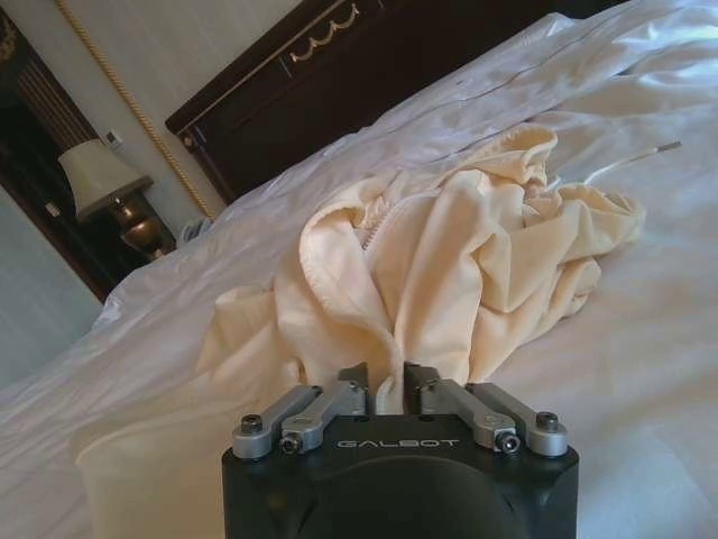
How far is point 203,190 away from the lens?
2447mm

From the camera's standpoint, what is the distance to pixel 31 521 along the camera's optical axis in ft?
1.123

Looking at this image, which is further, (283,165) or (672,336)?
(283,165)

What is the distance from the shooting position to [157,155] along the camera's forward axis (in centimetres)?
245.6

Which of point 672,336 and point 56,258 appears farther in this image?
point 56,258

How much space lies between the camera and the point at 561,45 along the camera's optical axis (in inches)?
29.64

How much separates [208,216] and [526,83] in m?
2.140

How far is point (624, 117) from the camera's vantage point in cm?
44.3

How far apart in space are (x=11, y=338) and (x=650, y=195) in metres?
3.700

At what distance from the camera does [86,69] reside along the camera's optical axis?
233.2 centimetres

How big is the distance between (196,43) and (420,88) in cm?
108.5

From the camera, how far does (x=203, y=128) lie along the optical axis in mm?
2190

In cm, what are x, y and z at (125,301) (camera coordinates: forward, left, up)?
(152.1, 81.5, -9.2)

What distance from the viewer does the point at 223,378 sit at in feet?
1.020

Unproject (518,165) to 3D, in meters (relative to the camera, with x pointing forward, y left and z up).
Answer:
(0.327, -0.117, 0.081)

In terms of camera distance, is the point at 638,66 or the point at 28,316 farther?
the point at 28,316

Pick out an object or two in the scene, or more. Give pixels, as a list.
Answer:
- clothes [449,258]

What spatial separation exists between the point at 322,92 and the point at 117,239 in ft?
7.210
